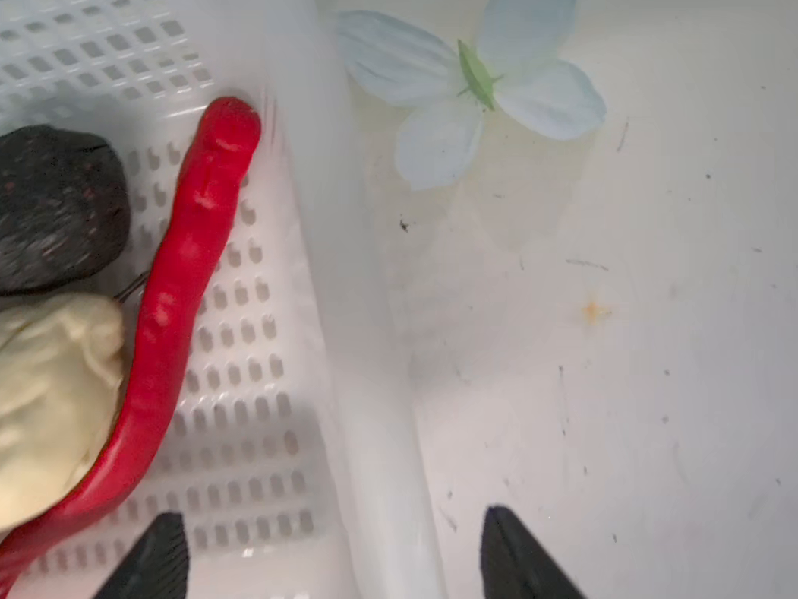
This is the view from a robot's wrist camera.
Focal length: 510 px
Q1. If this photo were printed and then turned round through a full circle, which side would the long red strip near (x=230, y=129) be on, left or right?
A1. Left.

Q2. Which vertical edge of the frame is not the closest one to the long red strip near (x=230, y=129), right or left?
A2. Right.

